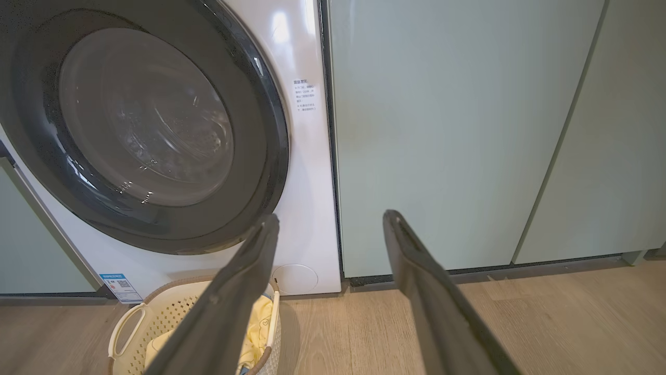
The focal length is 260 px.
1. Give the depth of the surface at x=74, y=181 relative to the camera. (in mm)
about 455 mm
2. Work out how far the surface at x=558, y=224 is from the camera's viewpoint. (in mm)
about 564 mm
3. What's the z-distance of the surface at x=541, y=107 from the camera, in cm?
about 42.8 cm
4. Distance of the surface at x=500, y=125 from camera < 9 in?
no
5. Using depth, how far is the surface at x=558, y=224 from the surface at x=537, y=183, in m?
about 0.147 m
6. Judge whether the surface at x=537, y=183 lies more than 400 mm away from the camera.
yes
